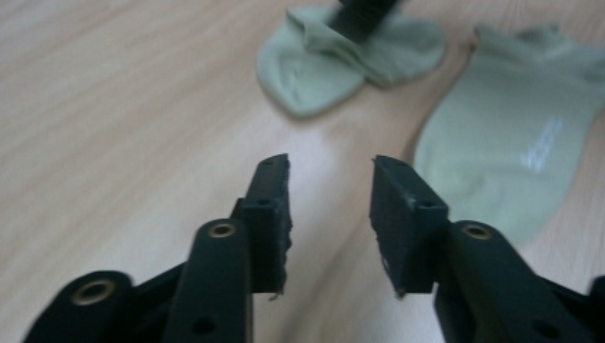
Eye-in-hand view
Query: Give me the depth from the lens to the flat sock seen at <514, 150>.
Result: 17.0 centimeters
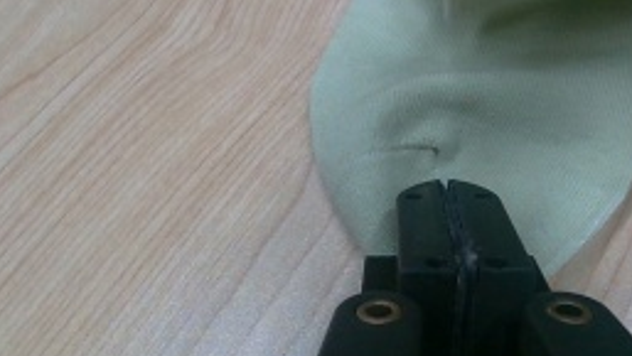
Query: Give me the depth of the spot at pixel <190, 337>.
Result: 11.9 centimeters
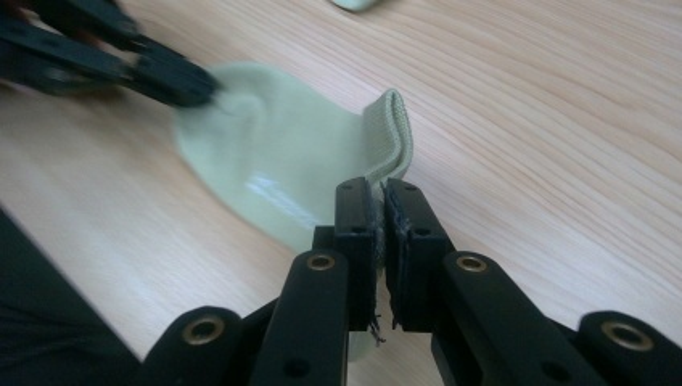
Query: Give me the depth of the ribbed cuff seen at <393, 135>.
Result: 12.7 centimeters
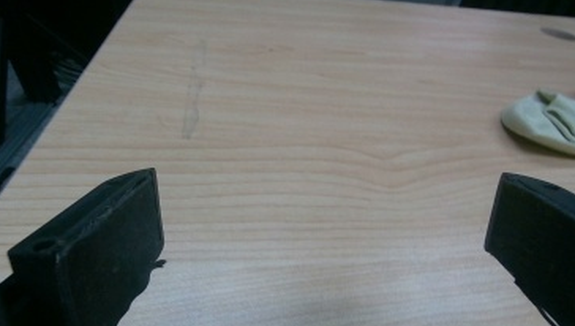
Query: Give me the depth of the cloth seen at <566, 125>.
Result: 25.0 centimeters
